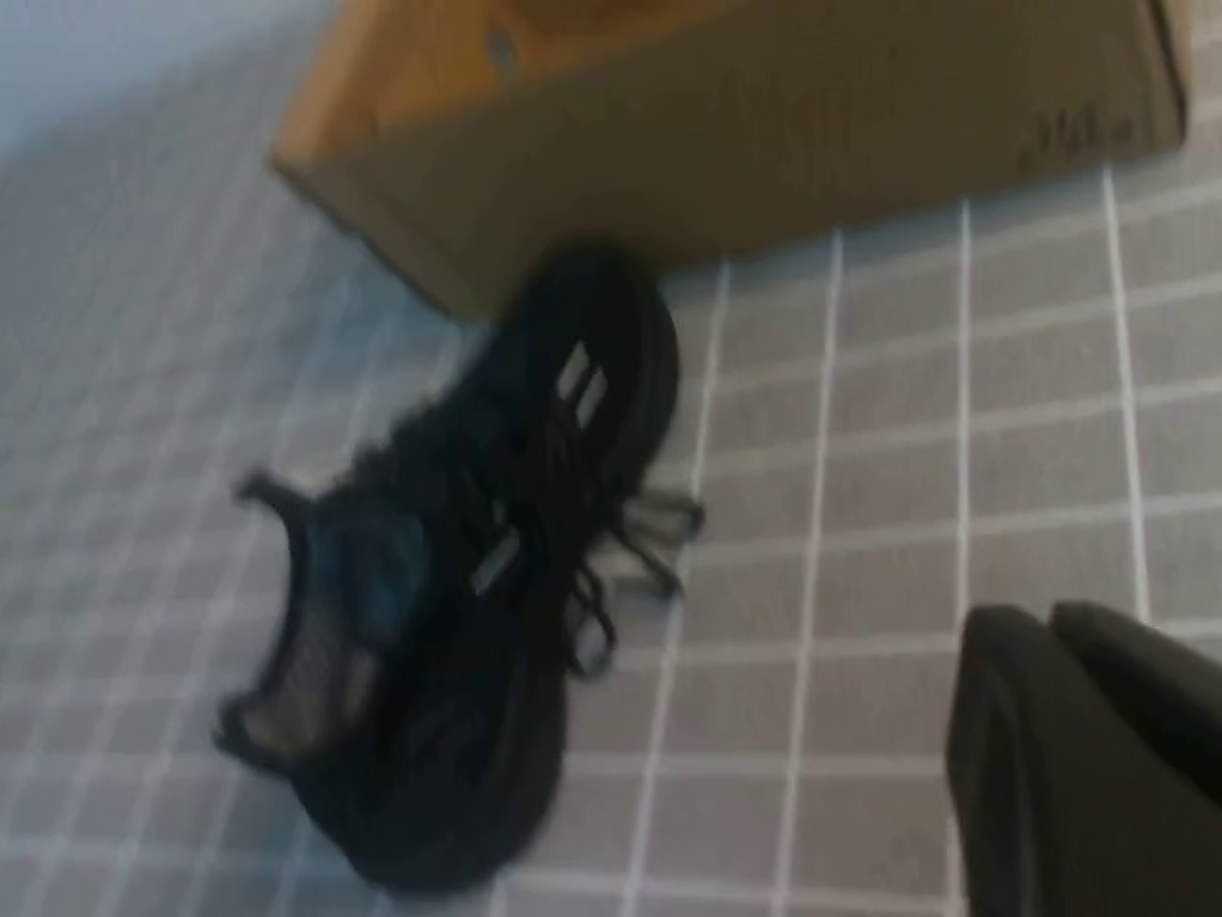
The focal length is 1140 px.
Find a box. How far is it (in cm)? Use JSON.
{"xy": [468, 132], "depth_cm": 42.6}
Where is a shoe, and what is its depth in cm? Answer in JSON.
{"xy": [447, 600], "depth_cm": 38.8}
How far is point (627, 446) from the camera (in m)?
0.424
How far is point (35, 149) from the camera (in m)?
1.010
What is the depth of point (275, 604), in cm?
50.6
